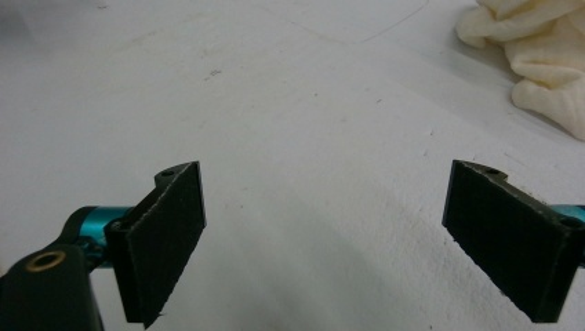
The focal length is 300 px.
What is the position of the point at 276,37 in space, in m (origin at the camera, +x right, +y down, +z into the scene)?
(-0.014, -0.113, 0.266)

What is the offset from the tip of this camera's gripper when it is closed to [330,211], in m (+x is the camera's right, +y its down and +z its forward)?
(0.011, 0.017, 0.042)

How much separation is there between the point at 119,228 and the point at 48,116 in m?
0.202

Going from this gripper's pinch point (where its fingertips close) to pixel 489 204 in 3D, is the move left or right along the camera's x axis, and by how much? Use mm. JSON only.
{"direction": "right", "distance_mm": 45}

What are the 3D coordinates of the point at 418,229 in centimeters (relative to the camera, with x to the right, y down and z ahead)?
(6.2, 3.2, 14.7)

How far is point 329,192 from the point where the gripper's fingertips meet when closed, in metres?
0.051

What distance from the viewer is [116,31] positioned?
0.282m

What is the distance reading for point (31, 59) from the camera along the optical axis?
0.254 m

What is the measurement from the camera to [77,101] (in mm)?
217

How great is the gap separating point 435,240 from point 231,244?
0.098 metres

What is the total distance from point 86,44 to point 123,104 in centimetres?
10.6

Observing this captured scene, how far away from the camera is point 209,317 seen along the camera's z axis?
0.406 feet

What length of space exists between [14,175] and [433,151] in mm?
249

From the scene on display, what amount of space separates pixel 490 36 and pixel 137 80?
276mm

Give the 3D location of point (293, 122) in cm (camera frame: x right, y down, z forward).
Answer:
(0.1, -2.8, 19.7)

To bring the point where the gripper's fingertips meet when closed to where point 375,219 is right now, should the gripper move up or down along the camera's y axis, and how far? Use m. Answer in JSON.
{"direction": "down", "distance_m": 0.021}

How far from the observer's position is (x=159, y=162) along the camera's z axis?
0.178 m

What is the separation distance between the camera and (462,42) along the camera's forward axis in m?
0.256

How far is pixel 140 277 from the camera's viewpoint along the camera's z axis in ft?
0.213

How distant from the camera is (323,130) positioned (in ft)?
0.629

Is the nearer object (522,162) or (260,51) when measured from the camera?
(522,162)

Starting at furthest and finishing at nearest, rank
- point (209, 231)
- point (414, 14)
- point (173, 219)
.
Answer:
point (414, 14), point (209, 231), point (173, 219)

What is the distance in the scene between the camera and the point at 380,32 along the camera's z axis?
269 millimetres

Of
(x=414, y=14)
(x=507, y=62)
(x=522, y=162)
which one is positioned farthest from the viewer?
(x=414, y=14)

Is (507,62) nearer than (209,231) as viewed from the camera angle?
No

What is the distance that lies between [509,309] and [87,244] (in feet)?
0.502

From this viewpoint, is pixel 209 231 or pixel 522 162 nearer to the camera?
pixel 209 231
